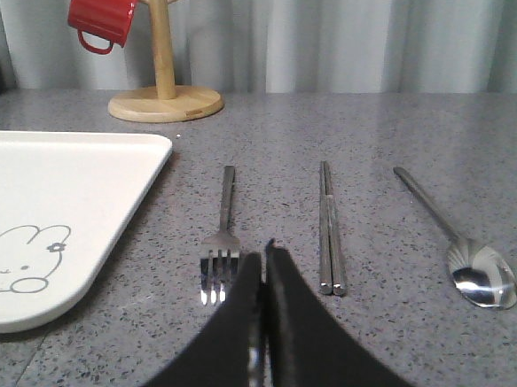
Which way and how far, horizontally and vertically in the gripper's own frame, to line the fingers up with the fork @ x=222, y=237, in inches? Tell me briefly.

It's 1.1 inches left and 2.8 inches down.

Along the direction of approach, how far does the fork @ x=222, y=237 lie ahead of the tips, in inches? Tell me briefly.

About 5.9 inches, forward only.

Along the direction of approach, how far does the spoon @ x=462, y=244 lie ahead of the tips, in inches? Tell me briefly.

About 5.9 inches, forward only.

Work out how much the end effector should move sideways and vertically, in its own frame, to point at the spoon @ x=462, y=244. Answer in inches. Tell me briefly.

Go 5.0 inches right and 3.1 inches down.

